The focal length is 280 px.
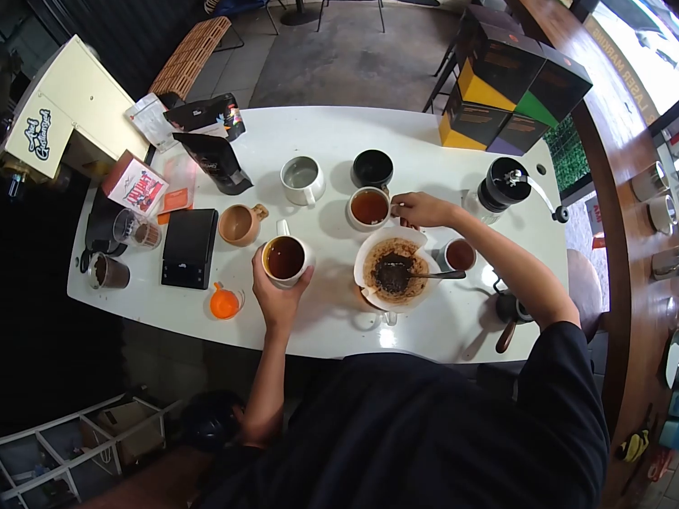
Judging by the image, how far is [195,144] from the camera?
0.453m

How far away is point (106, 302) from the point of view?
0.578m

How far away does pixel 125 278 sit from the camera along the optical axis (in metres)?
0.569

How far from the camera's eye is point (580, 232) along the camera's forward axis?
1531 mm

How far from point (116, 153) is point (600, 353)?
75.15 inches

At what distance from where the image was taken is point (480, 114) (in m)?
0.465

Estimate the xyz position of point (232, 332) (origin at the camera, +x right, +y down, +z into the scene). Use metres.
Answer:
(-0.228, 0.165, 0.544)

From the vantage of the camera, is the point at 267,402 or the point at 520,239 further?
the point at 520,239

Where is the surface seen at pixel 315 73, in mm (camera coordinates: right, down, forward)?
(-203, -1438, 1871)

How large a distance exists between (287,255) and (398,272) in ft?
0.600

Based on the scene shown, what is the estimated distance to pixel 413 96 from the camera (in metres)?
1.766

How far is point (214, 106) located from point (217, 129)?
6.2 centimetres

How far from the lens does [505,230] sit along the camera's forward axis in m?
0.565

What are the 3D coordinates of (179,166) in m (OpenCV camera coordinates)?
(-0.435, -0.236, 0.637)

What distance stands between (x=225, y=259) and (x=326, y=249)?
0.746ft

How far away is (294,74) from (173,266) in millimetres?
1965

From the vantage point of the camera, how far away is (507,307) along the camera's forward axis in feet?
1.601

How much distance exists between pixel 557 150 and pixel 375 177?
4.136 ft

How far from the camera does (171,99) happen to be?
183.9 cm

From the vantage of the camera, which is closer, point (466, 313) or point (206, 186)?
point (466, 313)

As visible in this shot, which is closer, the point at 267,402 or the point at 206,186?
the point at 267,402
